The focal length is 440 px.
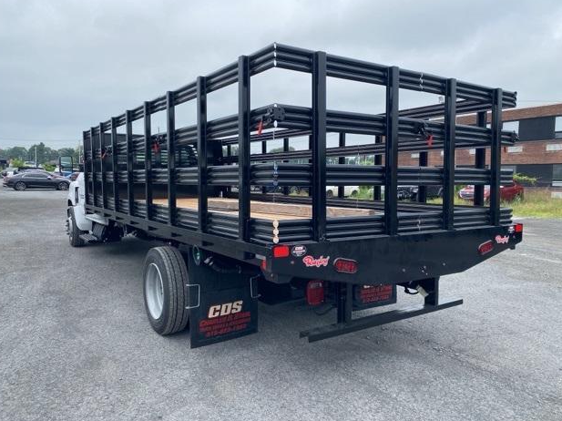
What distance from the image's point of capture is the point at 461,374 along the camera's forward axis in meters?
3.52

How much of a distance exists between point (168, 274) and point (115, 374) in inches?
37.1

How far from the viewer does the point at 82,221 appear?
27.9 feet

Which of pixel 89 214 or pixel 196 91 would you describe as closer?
pixel 196 91

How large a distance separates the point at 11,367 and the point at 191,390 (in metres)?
1.60

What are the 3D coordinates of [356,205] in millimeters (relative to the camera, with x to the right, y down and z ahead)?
(883, -59, 5100)

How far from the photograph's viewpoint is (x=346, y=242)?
3011mm

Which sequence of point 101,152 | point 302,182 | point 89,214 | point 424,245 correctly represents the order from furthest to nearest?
point 89,214
point 101,152
point 424,245
point 302,182

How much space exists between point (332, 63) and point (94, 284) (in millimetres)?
4970

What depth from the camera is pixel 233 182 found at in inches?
122

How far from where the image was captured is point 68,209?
9.15 meters

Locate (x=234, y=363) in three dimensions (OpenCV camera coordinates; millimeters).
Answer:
(-394, 1294, 3710)

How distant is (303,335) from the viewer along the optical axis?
3.18 meters

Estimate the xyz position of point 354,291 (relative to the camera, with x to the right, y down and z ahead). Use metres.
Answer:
(0.63, 0.69, 3.73)

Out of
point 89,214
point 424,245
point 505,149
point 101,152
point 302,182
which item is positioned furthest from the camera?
point 89,214

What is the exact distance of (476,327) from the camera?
4628 mm

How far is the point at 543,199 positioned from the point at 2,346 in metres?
24.6

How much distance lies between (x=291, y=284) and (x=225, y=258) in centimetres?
59

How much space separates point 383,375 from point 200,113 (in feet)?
8.33

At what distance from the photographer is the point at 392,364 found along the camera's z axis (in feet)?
12.1

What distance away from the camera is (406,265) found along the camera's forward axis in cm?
336

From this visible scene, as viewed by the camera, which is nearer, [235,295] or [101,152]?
[235,295]

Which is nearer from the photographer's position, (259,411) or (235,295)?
(259,411)
